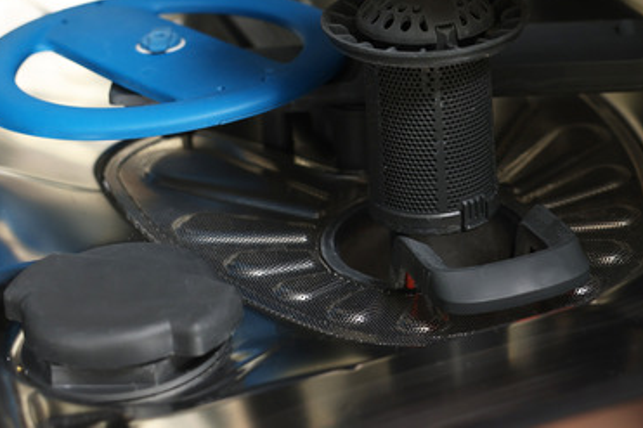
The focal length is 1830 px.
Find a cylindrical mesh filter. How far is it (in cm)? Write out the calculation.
Pixel: (432, 148)
Edges: (432, 66), (432, 233)
Span in pixels = 233 - 66 = 167 px
True span ≈ 6.5 cm
Distance = focal length × true span / span in pixels = 1830 × 6.5 / 167 = 71.2 cm
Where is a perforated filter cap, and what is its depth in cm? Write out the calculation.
Pixel: (423, 19)
Edges: (321, 25), (526, 14)
Span in pixels = √((526 - 321)² + (25 - 14)²) = 205 px
True span ≈ 7.8 cm
Distance = focal length × true span / span in pixels = 1830 × 7.8 / 205 = 69.6 cm
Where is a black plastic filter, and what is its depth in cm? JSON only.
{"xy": [427, 94], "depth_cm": 70.0}
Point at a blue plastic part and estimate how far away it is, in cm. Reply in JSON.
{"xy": [155, 64], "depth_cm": 83.9}
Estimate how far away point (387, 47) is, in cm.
69.3
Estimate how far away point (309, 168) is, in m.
0.831
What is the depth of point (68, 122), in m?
0.779
